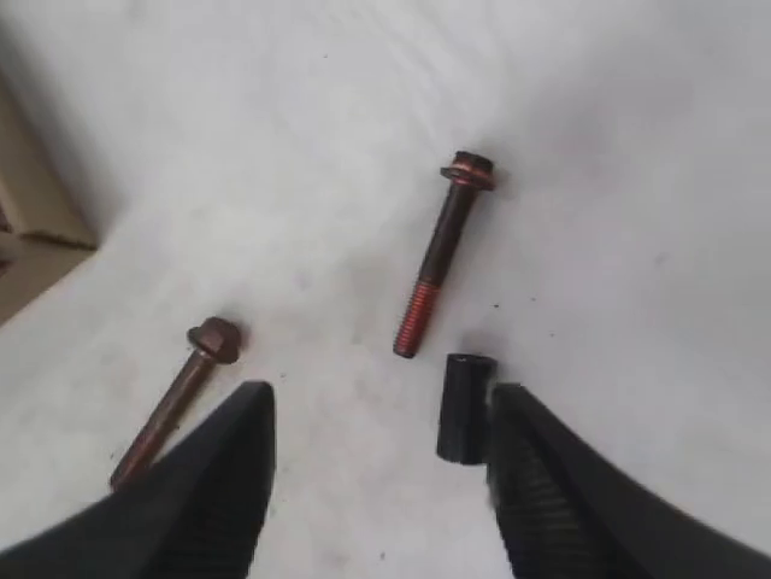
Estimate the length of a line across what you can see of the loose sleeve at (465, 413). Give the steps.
Real span ≈ 3.5 cm
Edge pixels: (460, 463), (472, 355)
Span in the image = √((472 - 460)² + (463 - 355)²) = 109 px
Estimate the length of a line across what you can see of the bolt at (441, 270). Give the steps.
Real span ≈ 6.6 cm
Edge pixels: (424, 335), (473, 155)
Span in the image = √((473 - 424)² + (335 - 155)²) = 187 px
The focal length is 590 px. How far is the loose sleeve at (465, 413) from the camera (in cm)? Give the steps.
Depth = focal length · real span / span in the image = 590 · 3.5 / 109 = 18.9 cm
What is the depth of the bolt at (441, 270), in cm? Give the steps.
Depth = focal length · real span / span in the image = 590 · 6.6 / 187 = 20.8 cm
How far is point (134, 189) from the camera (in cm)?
23.6
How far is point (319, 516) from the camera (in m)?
0.215
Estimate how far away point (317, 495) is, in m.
0.216
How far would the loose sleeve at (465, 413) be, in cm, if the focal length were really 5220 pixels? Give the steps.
Depth = focal length · real span / span in the image = 5220 · 3.5 / 109 = 167.6 cm
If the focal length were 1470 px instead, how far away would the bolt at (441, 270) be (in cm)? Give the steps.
Depth = focal length · real span / span in the image = 1470 · 6.6 / 187 = 51.9 cm
